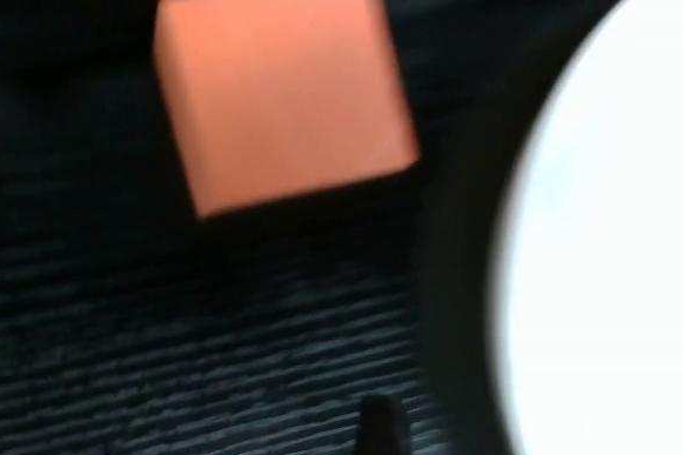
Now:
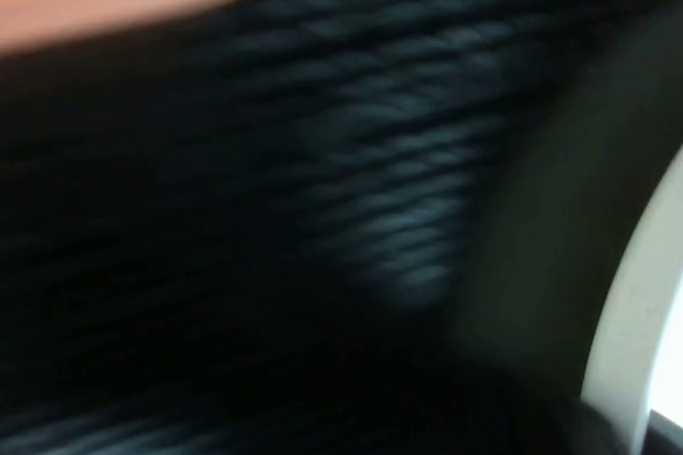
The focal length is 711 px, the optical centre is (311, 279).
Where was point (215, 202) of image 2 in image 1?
[357, 296]
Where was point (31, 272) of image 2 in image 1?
[250, 332]
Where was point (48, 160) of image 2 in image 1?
[265, 268]
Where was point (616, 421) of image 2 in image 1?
moved
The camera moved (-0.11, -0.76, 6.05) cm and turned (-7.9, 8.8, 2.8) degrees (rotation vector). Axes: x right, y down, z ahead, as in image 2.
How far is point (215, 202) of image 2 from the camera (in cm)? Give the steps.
In image 1: (357, 296)
Lens distortion: small
With the camera's turn undone = (357, 296) rotated by (7.9, -8.8, -2.8) degrees = (246, 198)
Parallax in x = 246 - 215 = 31 px
Pixels from centre = 246 - 311 = -65 px
Depth = (focal length * move right - pixels from centre * move ahead) / parallax = (711 * (-0.11) - (-65) * 6.05) / 31 = (-78.21 - (-393.25)) / 31 = 315.04 / 31 = 10.2 cm
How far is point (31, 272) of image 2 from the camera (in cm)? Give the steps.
In image 1: (250, 332)
Lens distortion: small
With the camera's turn undone = (250, 332) rotated by (7.9, -8.8, -2.8) degrees = (138, 239)
Parallax in x = 138 - 31 = 107 px
Pixels from centre = 138 - 311 = -173 px
Depth = (focal length * move right - pixels from centre * move ahead) / parallax = (711 * (-0.11) - (-173) * 6.05) / 107 = (-78.21 - (-1046.65)) / 107 = 968.44 / 107 = 9.1 cm
